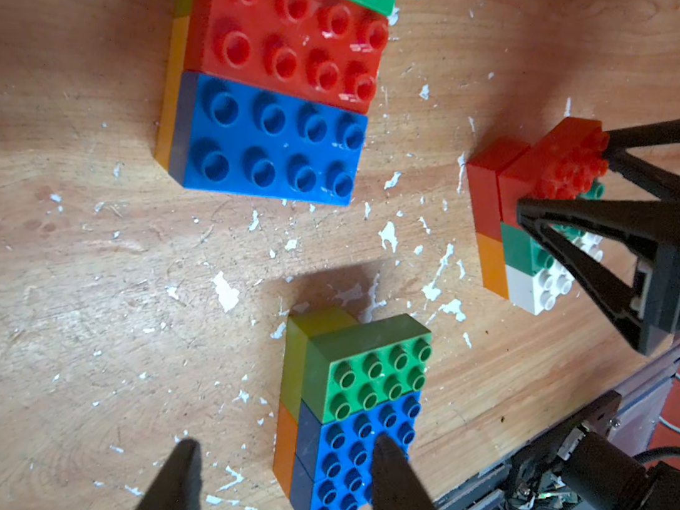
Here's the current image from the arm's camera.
Prompt: To move the view from the blue brick at x=260, y=143 over to the dark green lego brick at x=364, y=363, should the frame pan right or left?
Response: right

Prompt: Sorting objects by depth in ascending order, with depth measured from the camera, which comes last, the blue brick at x=260, y=143 or the lime brick at x=306, y=326?
Response: the lime brick

Prompt: Reading the scene right to left like a line of text, which comes first, the blue brick at x=260, y=143 or the dark green lego brick at x=364, y=363?
Response: the dark green lego brick

Prompt: If the image were displayed upside down on a monitor, which of the dark green lego brick at x=364, y=363 or the blue brick at x=260, y=143 would a viewer see further down the screen?
Response: the blue brick

